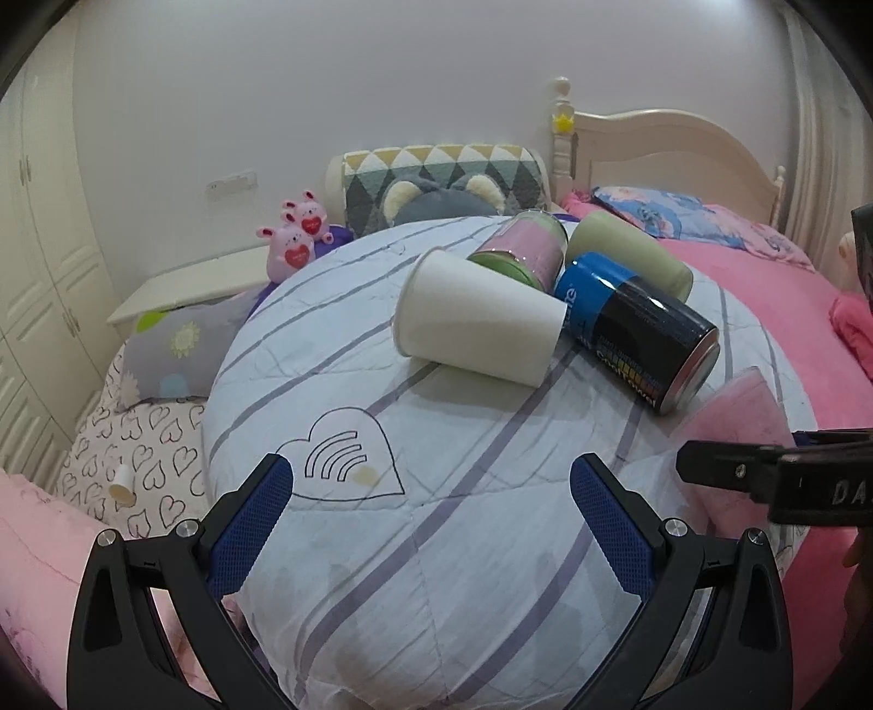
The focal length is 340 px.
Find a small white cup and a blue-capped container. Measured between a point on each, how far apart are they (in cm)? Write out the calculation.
Small white cup: pixel (459, 314), depth ≈ 17.6 cm
Blue-capped container: pixel (650, 338), depth ≈ 16.0 cm
Offset across the image ≈ 10.9 cm
Depth offset = 17.6 − 16.0 = 1.6 cm
Distance = √(offset across the image² + depth offset²) = √(10.9² + 1.6²) = 11.0 cm
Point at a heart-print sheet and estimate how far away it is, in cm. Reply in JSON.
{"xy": [159, 439], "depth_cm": 68.4}
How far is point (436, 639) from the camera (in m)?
0.094
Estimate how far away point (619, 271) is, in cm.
19.2
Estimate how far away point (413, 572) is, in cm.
11.7
